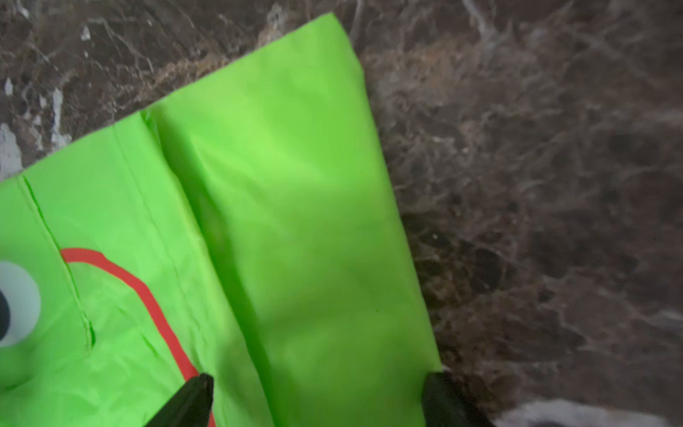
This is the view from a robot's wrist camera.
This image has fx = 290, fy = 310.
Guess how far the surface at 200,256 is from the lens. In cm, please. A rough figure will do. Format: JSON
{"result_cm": 11}
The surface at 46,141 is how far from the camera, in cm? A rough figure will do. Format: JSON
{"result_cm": 15}
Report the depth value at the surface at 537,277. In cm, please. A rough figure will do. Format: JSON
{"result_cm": 10}
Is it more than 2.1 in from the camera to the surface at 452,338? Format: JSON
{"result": true}
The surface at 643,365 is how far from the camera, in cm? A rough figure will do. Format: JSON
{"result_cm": 9}
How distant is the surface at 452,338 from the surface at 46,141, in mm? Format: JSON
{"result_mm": 223}
